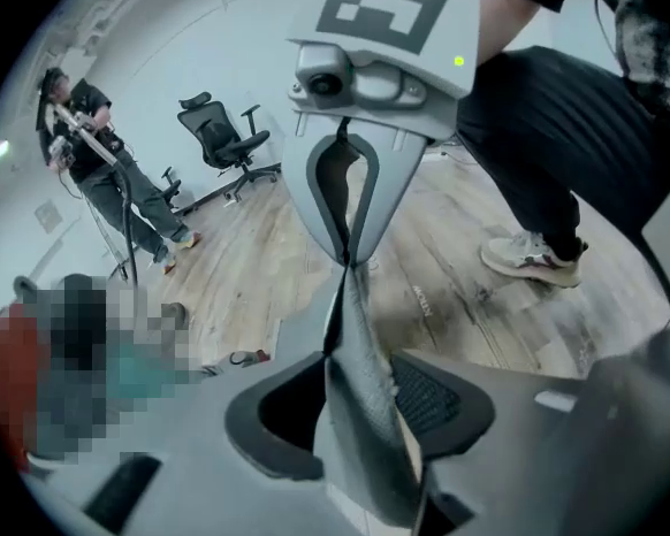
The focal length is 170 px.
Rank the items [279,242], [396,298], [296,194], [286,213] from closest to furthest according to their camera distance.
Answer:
1. [296,194]
2. [396,298]
3. [279,242]
4. [286,213]

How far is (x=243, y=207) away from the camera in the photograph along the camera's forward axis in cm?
129.6

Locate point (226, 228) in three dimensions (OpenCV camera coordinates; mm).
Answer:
(-759, -274, 1110)

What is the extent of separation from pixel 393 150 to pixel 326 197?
5.6 centimetres

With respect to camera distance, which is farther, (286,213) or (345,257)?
(286,213)

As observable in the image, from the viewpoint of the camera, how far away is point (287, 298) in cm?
52.6

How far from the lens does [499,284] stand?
0.33 meters

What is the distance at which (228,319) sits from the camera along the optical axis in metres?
0.54

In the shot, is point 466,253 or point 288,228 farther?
point 288,228

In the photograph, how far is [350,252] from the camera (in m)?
0.13

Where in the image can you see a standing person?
[94, 151]

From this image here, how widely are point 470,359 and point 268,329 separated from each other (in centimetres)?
50.0

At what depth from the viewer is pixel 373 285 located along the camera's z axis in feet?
1.53

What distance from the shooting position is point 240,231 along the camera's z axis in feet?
3.22

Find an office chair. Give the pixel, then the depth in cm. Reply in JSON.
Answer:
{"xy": [221, 131], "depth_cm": 136.5}

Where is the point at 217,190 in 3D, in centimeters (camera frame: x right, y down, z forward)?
(-168.3, -108.6, 213.0)

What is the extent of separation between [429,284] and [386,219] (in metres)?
0.38

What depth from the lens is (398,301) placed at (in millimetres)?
409

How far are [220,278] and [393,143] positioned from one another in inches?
32.79
